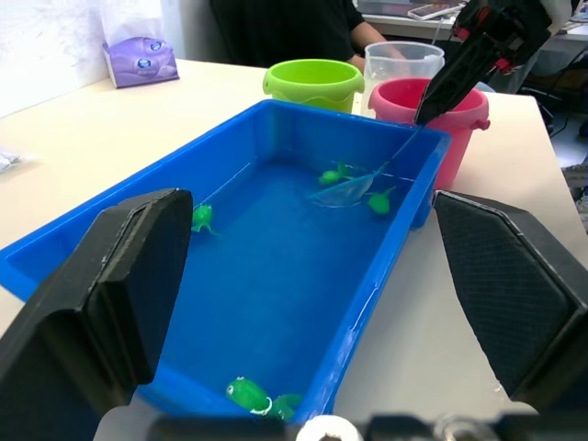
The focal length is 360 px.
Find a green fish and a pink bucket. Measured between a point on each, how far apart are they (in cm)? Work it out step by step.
Green fish: pixel (332, 176), depth ≈ 37.2 cm
Pink bucket: pixel (401, 91), depth ≈ 40.0 cm
Gap across the image ≈ 12.7 cm
Depth gap = 40.0 - 37.2 = 2.8 cm
Straight-line distance = √(gap across the image² + depth gap²) = √(12.7² + 2.8²) = 13.0 cm
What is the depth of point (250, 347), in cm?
22.7
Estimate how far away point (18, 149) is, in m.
0.493
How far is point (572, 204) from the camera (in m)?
0.361
